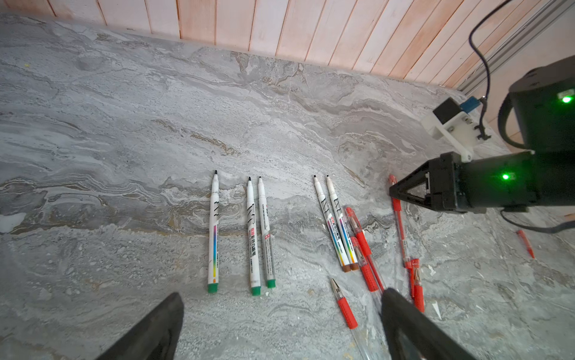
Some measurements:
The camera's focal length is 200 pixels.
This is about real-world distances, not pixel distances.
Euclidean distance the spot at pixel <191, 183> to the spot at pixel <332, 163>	21.6 cm
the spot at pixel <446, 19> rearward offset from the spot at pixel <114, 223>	28.6 cm
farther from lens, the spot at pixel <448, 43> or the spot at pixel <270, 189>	the spot at pixel <448, 43>
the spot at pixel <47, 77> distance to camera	25.7 cm
